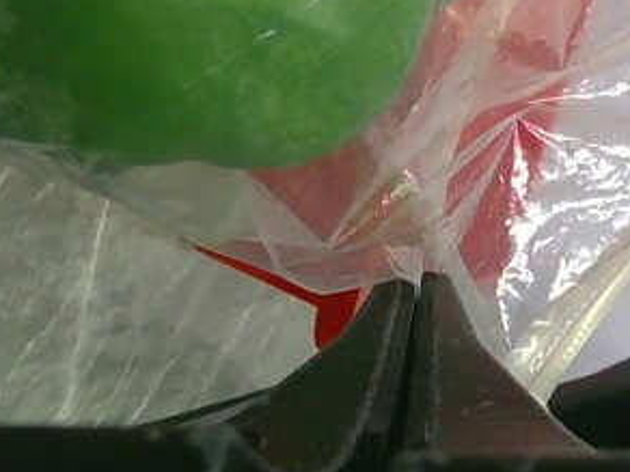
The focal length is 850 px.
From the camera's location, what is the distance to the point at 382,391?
0.09 meters

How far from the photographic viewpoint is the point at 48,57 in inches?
3.79

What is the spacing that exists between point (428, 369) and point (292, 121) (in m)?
0.04

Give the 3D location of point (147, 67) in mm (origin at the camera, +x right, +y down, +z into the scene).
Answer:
(-18, -19, 98)

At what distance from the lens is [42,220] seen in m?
0.26

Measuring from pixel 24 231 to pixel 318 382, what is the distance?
17.9 cm

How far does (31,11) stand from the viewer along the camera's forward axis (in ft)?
0.30

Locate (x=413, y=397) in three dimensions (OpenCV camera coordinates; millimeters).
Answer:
(11, 17, 91)

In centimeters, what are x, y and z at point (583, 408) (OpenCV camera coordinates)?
(6.1, 4.0, 18.8)

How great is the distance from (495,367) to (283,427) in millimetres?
28

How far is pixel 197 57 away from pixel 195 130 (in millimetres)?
11

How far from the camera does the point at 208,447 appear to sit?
1.50 inches

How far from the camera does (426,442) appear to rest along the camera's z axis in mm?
77

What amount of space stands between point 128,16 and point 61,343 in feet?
0.69

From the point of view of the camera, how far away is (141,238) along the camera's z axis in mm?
305

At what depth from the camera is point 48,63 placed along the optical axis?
0.10m

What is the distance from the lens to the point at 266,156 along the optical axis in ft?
0.39
